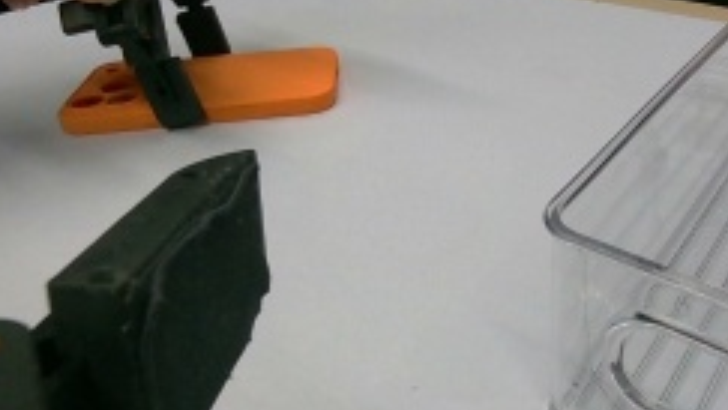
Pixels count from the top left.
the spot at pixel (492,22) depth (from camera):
45.9 cm
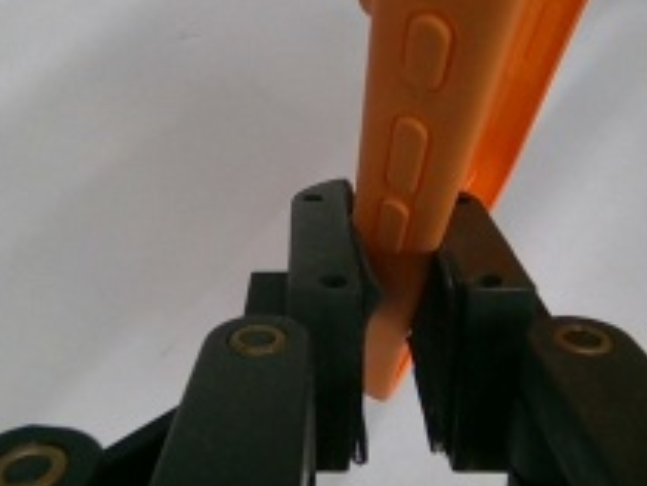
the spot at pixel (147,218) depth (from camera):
18.9 cm
